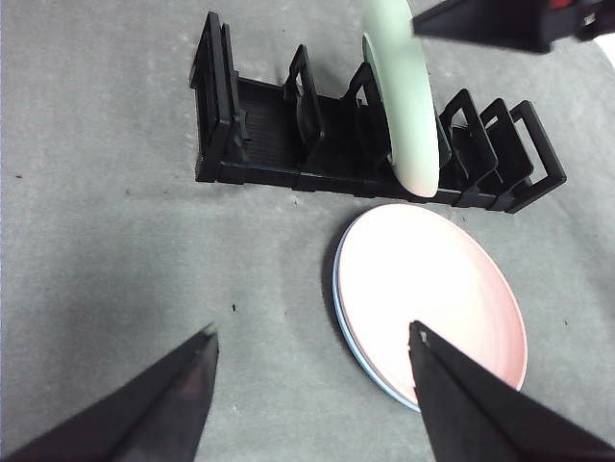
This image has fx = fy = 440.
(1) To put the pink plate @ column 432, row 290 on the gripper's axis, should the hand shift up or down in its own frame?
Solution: down
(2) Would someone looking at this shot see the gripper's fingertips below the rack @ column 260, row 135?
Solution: yes
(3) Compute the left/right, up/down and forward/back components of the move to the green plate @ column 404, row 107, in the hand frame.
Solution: 0.068 meters to the right; 0.043 meters up; 0.244 meters forward
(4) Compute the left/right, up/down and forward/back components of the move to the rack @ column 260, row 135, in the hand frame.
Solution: 0.053 meters to the left; 0.011 meters up; 0.321 meters forward
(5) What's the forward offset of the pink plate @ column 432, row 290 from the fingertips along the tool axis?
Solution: about 0.283 meters
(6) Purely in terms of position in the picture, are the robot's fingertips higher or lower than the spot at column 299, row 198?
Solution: lower
